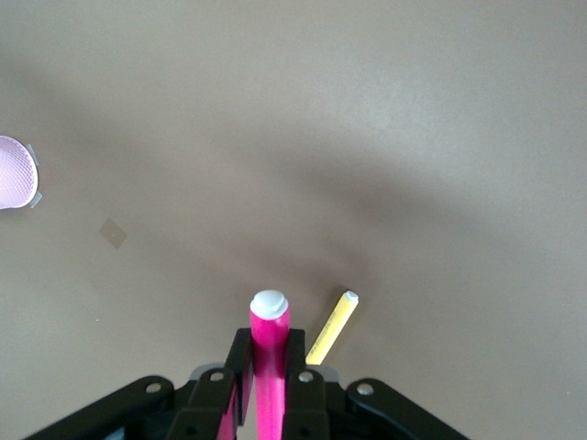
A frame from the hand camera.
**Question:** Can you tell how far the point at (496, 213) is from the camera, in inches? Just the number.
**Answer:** 12.0

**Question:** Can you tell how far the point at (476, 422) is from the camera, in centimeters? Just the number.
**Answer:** 34.8

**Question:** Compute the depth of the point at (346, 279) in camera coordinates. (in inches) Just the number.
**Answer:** 13.6

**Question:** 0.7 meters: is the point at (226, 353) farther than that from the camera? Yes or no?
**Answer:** No

